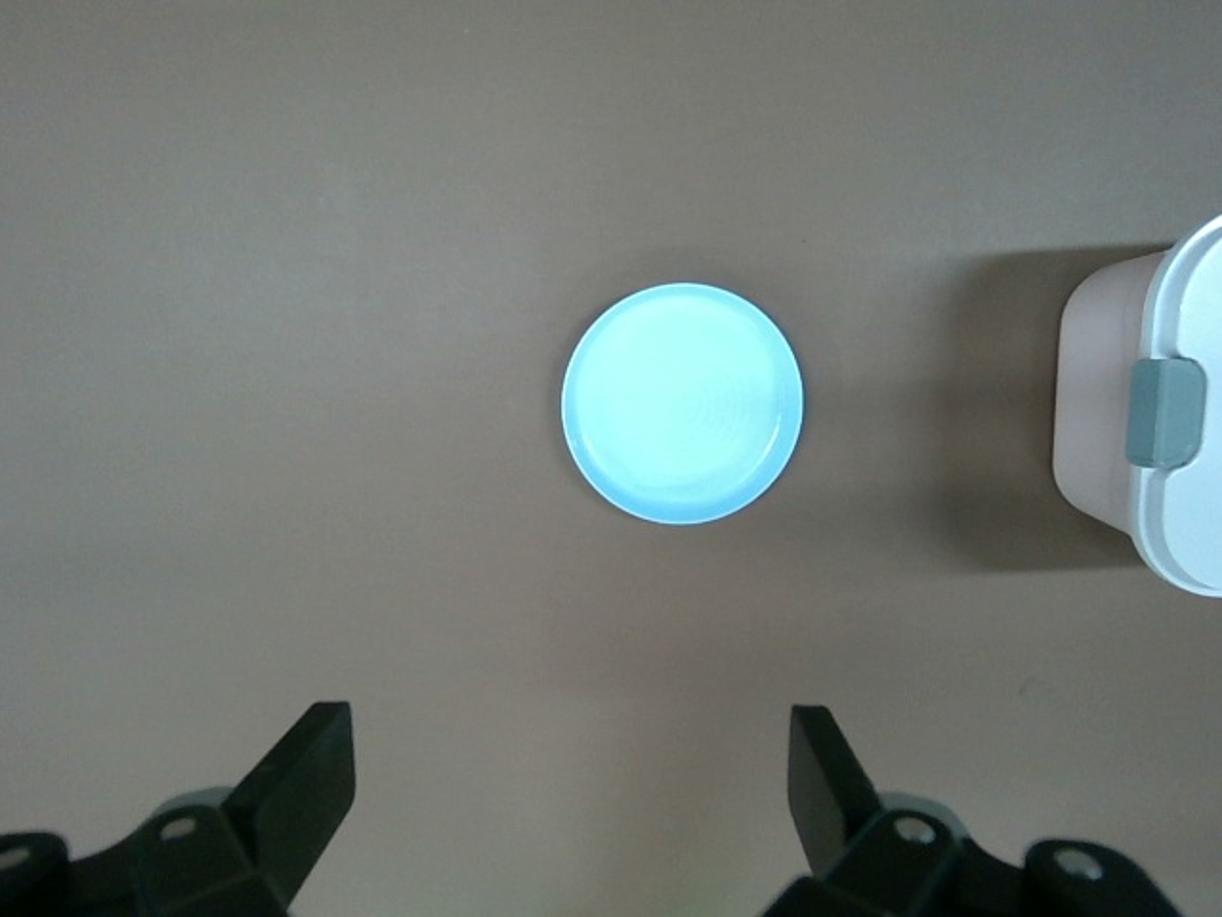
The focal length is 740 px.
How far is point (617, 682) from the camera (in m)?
0.630
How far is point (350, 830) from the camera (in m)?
0.655
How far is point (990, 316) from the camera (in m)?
0.575
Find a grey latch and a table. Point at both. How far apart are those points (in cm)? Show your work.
Grey latch: at (1159, 409), depth: about 43.0 cm
Table: at (568, 788), depth: about 64.7 cm
Gap across the image: about 47.9 cm
Depth gap = 64.7 - 43.0 = 21.7 cm
Distance = sqrt(gap across the image^2 + depth gap^2) = sqrt(47.9^2 + 21.7^2) = 52.6 cm
